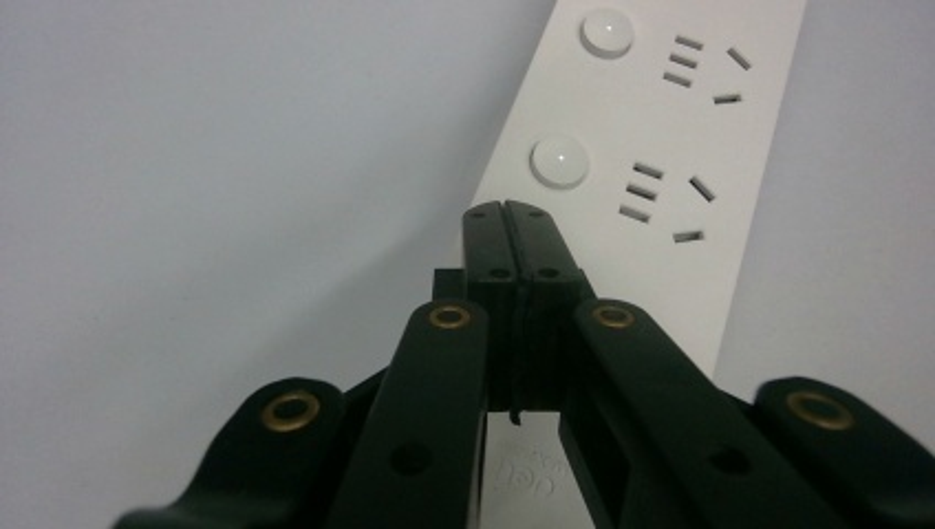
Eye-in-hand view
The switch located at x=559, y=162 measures 15 mm across.
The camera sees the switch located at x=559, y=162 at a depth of 126 mm.
